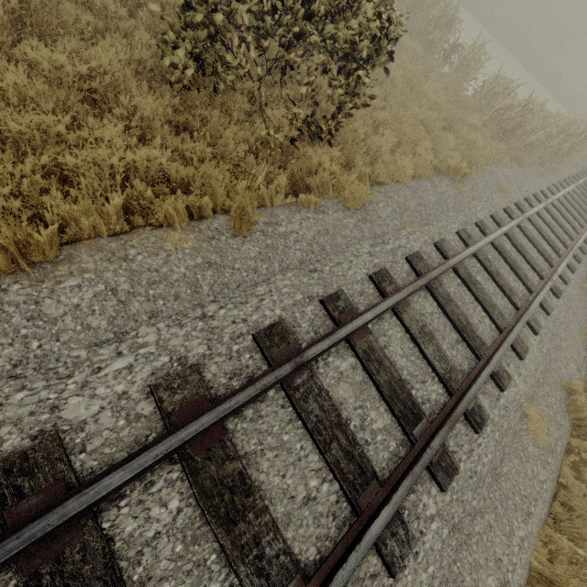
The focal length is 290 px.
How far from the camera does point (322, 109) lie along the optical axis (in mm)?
6773

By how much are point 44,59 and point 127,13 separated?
2276mm

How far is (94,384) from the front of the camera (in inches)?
90.5

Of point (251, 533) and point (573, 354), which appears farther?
point (573, 354)

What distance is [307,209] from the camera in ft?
15.4

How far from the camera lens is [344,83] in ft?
16.4

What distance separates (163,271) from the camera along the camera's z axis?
310cm

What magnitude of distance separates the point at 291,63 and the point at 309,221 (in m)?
2.61

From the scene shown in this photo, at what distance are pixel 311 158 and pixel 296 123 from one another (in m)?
1.04

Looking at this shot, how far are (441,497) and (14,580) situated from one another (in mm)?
3598

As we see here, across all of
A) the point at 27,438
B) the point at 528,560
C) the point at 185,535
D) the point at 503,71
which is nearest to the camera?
the point at 27,438

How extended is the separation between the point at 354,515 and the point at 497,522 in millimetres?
2199

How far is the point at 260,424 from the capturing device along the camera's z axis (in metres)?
2.70

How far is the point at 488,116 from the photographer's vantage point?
12.3 meters

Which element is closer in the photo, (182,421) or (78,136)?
(182,421)

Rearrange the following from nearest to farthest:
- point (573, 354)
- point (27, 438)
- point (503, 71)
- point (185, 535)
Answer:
point (27, 438) → point (185, 535) → point (573, 354) → point (503, 71)

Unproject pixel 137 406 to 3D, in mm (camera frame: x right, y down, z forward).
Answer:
(-1247, 903, 2340)

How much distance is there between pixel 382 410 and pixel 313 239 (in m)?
2.46

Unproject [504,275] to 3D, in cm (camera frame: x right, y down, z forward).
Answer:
(449, -38, 624)

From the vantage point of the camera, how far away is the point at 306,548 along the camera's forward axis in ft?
7.95

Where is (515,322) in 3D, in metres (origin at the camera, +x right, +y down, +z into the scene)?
(4.06, 0.53, 5.38)

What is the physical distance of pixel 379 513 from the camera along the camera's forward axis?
102 inches

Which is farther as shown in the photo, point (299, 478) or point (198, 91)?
point (198, 91)
